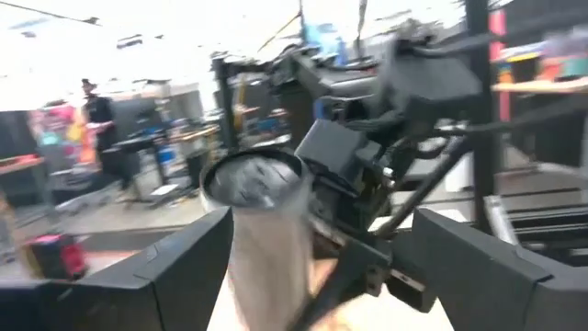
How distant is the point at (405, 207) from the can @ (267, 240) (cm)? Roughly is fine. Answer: About 53 centimeters, straight-line.
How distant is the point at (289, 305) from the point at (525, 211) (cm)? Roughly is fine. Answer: About 73 centimeters, straight-line.
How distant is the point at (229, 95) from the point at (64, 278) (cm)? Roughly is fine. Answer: About 240 centimeters, straight-line.
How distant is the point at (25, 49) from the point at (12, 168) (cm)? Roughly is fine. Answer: About 167 centimeters, straight-line.
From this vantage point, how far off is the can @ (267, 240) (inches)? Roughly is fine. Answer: Roughly 6 inches from the viewpoint.
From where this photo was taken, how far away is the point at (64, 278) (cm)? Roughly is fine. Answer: Estimated at 241 centimeters.
